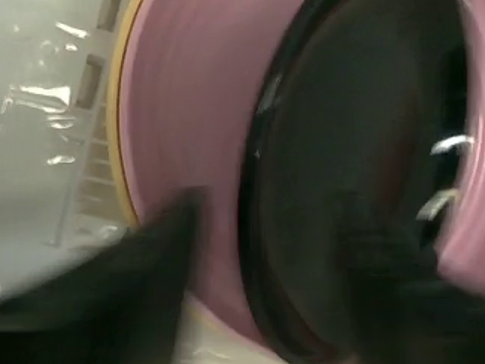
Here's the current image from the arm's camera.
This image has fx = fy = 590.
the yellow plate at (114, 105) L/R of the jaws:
Left
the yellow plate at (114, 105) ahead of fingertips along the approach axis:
4.9 cm
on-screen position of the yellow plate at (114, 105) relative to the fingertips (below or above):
Above
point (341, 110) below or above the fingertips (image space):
Above
